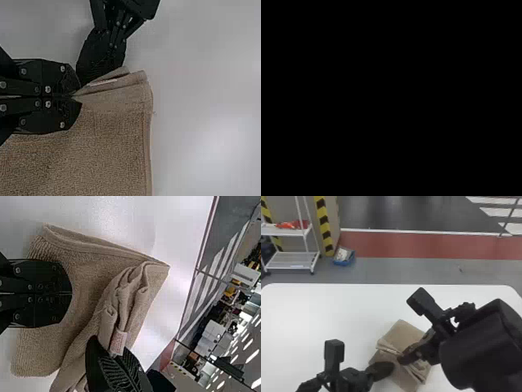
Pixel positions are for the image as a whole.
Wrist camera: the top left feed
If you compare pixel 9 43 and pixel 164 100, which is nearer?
pixel 9 43

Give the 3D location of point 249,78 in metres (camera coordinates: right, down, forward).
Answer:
(0.269, -0.045, 0.409)

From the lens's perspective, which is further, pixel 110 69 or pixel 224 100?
pixel 224 100

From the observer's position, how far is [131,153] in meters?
0.278

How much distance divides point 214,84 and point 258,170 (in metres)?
0.204

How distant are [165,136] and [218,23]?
274 mm

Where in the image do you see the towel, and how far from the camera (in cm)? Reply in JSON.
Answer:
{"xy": [102, 154], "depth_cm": 26.5}

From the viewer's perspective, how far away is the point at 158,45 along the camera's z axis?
335 mm

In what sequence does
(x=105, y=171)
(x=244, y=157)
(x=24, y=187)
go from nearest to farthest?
(x=24, y=187) < (x=105, y=171) < (x=244, y=157)

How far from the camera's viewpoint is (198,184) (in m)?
0.324

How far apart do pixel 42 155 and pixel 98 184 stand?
8.0cm

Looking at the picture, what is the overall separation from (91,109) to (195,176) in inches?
8.38

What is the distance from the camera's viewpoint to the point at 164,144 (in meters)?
0.312

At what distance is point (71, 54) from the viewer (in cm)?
28.0

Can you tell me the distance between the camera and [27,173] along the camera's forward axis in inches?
9.26

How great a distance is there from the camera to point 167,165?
1.010 feet

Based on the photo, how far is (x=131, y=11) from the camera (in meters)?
0.235

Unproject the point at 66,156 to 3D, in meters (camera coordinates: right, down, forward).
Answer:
(-0.081, 0.075, 0.251)
